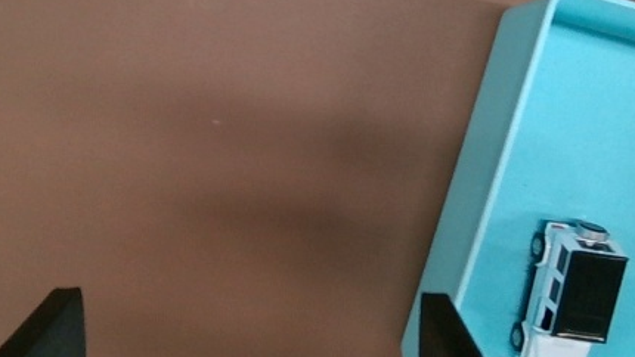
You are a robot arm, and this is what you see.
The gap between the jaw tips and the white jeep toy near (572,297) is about 34.9 centimeters.
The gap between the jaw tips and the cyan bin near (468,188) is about 27.8 centimeters.
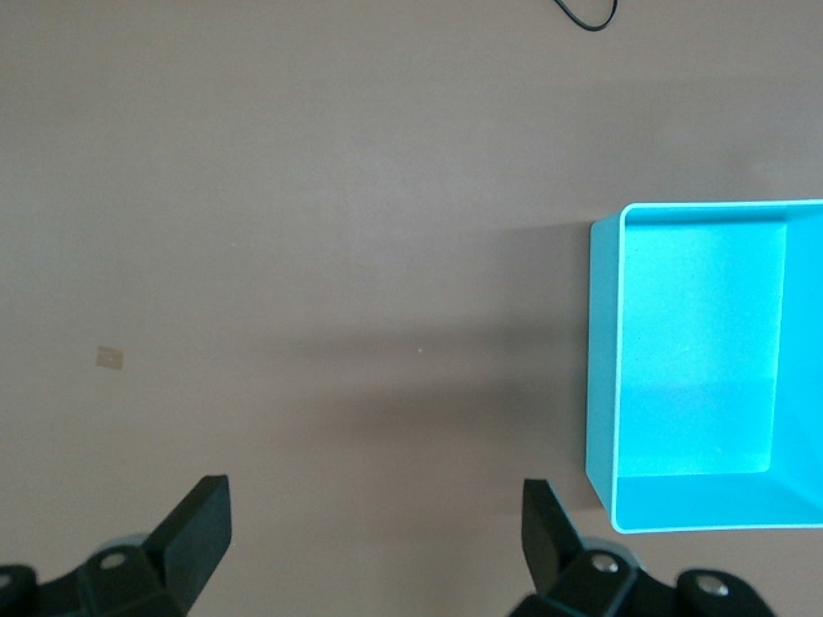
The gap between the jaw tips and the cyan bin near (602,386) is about 40.7 centimeters.
